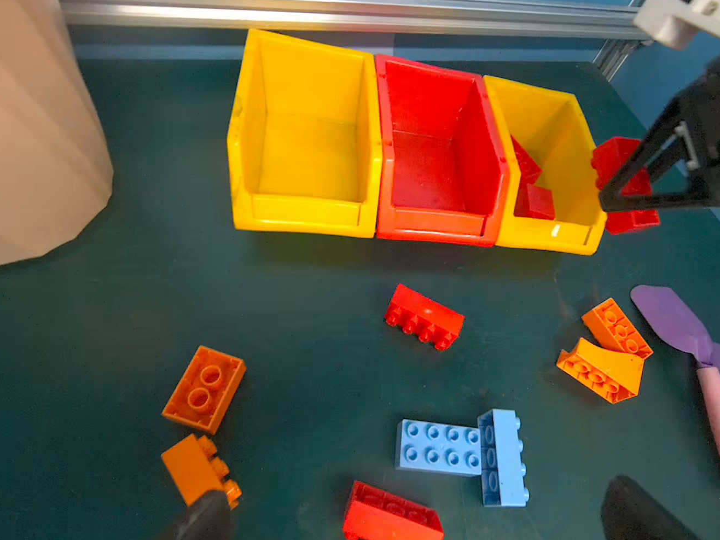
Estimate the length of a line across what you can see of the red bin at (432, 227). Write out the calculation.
Actual span ~ 18.3 cm
Edge pixels: (443, 242), (444, 70)
Span in pixels = sqrt((444 - 443)**2 + (242 - 70)**2) = 172 px
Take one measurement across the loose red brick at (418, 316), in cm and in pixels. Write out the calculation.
Actual span ~ 6.4 cm
Edge pixels: (390, 302), (458, 337)
Span in pixels = sqrt((458 - 390)**2 + (337 - 302)**2) = 76 px
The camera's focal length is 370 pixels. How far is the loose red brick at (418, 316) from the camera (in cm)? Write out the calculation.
Distance from the camera = focal length * actual span / span in pixels = 370 * 6.4 / 76 = 31.2 cm
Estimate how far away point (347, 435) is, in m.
0.284
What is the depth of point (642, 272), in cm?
44.8
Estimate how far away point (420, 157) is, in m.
0.429
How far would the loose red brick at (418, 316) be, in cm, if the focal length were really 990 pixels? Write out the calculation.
Distance from the camera = focal length * actual span / span in pixels = 990 * 6.4 / 76 = 83.4 cm
